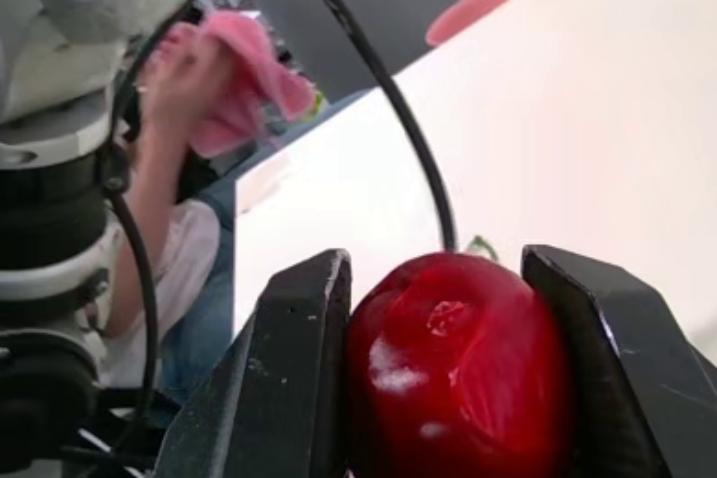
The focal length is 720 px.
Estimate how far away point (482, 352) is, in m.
0.073
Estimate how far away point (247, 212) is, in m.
0.634
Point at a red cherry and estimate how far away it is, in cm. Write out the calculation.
Location: (458, 372)
Edge pixels: (350, 401), (570, 401)
Size in the image = 570 - 350 = 220 px
True size ≈ 2.3 cm
Depth = focal length · true size / size in the image = 720 · 2.3 / 220 = 7.5 cm
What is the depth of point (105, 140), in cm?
24.2
